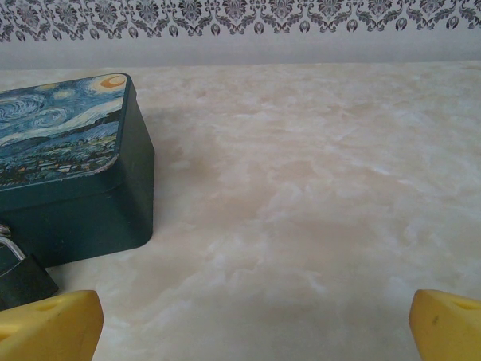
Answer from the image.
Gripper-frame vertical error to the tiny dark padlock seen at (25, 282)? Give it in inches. down by 2.3 inches
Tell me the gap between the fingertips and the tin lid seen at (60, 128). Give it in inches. 7.2 inches
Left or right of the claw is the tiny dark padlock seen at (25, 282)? left
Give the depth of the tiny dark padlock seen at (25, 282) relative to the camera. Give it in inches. 7.3 inches
